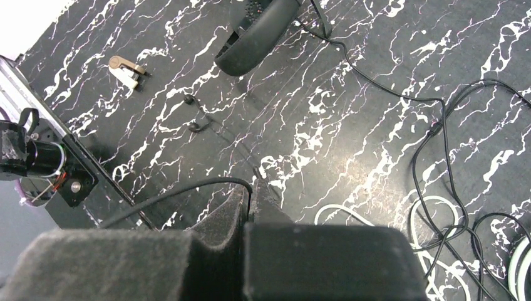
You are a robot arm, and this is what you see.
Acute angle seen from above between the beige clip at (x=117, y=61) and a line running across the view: 11 deg
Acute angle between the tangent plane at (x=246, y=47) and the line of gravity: 38 deg
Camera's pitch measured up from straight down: 16 deg
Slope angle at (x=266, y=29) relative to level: 41 deg
